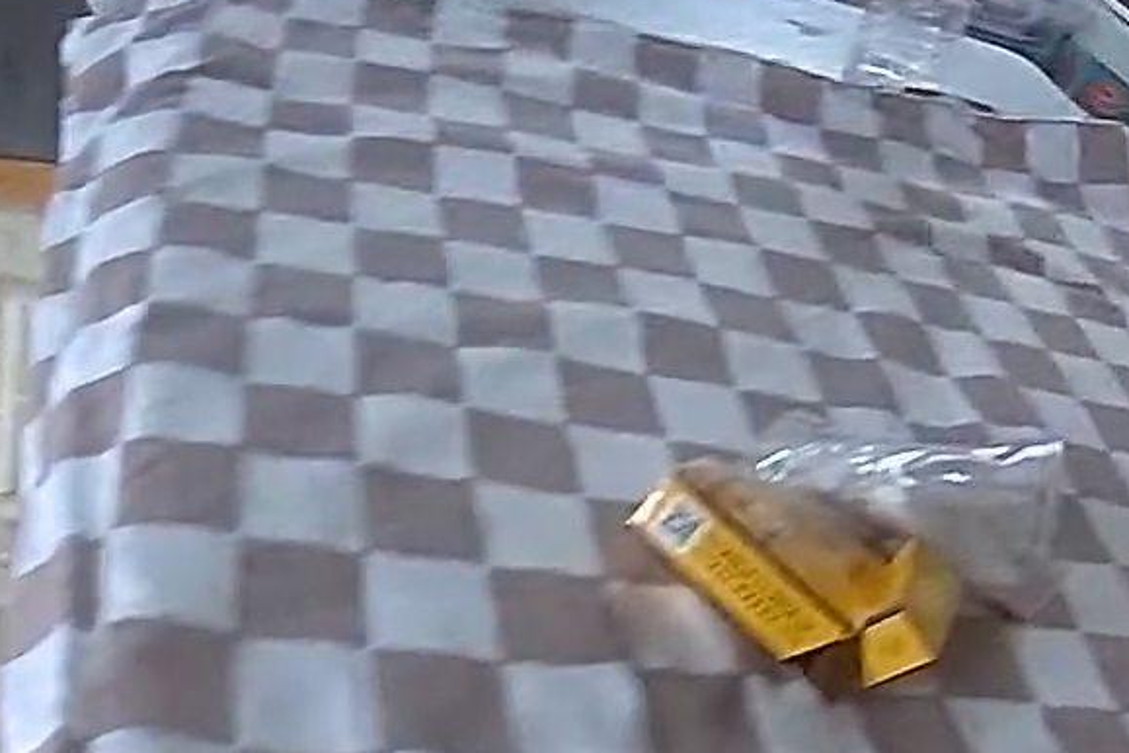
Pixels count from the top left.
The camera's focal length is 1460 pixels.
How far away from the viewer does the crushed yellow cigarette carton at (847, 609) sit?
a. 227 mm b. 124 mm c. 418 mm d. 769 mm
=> c.
